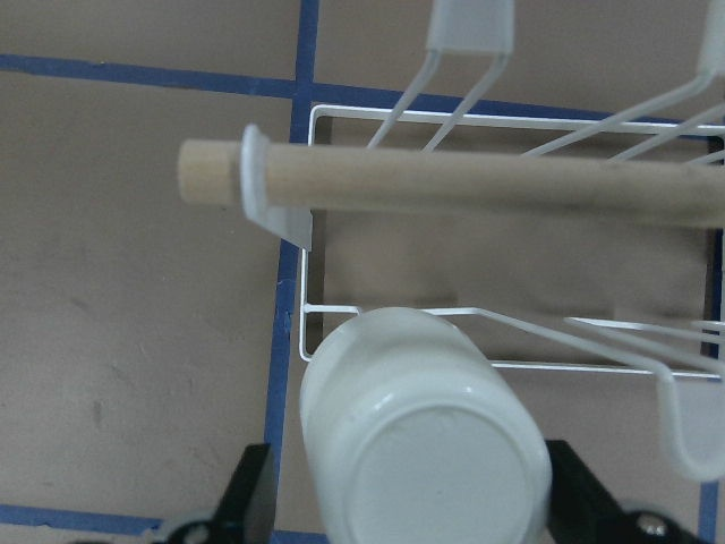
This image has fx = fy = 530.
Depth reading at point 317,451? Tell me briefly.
Roughly 13.8 cm from the viewpoint.
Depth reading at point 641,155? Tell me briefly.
Roughly 28.6 cm from the viewpoint.
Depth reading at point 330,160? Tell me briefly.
Roughly 10.8 cm from the viewpoint.
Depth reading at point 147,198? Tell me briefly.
Roughly 28.2 cm from the viewpoint.
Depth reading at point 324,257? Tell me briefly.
Roughly 28.2 cm from the viewpoint.
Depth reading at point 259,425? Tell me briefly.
Roughly 28.1 cm from the viewpoint.
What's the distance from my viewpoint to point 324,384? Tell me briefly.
The depth is 15.6 cm.
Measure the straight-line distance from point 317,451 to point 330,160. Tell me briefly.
About 7.6 cm.
